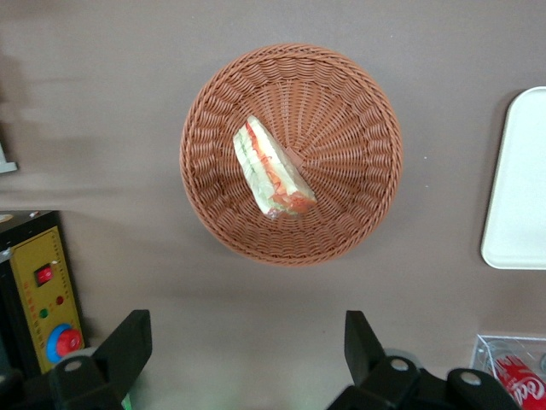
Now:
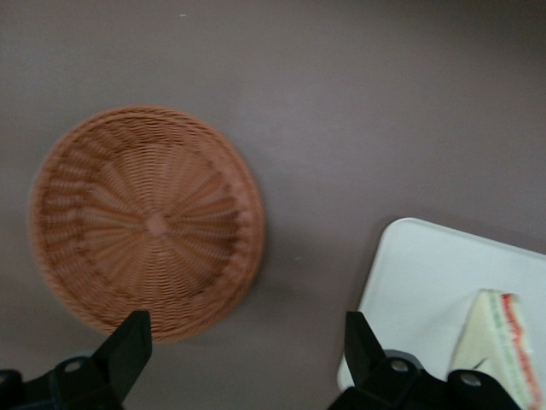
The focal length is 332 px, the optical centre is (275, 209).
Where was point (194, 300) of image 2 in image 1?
[340, 219]
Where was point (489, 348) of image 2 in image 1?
out of view
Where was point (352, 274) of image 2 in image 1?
[482, 159]
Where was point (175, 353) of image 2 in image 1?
[329, 270]
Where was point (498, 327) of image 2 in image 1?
out of view
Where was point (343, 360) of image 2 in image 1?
[484, 240]
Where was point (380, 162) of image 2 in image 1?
[498, 38]
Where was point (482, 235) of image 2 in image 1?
out of view
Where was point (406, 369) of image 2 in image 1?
on the gripper
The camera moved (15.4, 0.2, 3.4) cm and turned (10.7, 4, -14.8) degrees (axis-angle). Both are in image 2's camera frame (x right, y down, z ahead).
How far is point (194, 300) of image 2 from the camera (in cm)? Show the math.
Same point in image 1: (340, 219)
Lens distortion: small
Without the rotation = (340, 219) rotated by (-10.7, -4, 14.8) degrees = (305, 295)
Shift in x = 305 - 194 = 111 px
Pixels from centre = 305 - 275 = 30 px
Depth = (focal length · move right - pixels from centre · move ahead) / shift = (332 · 15.4 - 30 · 3.4) / 111 = (5112.8 - 102) / 111 = 5010.8 / 111 = 45.1 cm
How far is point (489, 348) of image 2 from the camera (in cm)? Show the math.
Same point in image 1: out of view, so can't triangulate
Estimated depth ≈ 42.1 cm
